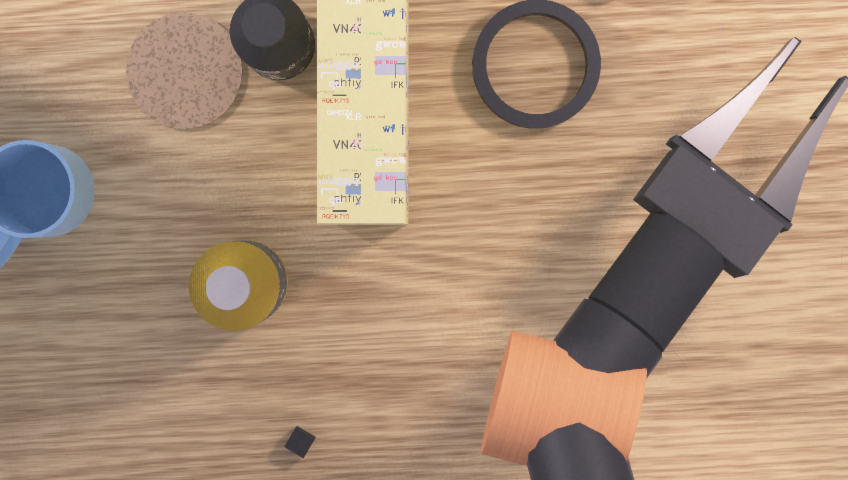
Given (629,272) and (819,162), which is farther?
(819,162)

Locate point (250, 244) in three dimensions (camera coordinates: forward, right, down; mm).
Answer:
(1692, -123, 3)

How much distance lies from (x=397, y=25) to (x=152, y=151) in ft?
1.161

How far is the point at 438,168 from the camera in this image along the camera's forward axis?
71.11 inches

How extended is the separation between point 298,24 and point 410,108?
0.164 metres

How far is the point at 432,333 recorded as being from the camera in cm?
180.7

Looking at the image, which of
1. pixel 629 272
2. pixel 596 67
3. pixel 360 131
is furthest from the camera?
pixel 596 67

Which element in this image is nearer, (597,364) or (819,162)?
(597,364)

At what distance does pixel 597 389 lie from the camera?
1.593 metres

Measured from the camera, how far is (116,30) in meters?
1.806

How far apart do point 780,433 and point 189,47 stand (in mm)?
535

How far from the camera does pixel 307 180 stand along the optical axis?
1.806m

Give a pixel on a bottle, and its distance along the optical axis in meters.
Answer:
(238, 284), 1.636 meters

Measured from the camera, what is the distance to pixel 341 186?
59.69 inches

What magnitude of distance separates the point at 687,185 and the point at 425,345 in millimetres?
275

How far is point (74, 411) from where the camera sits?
1.808 meters

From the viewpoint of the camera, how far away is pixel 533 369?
1594 mm

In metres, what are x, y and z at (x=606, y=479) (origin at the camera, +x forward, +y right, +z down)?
(1.569, 0.120, 0.158)
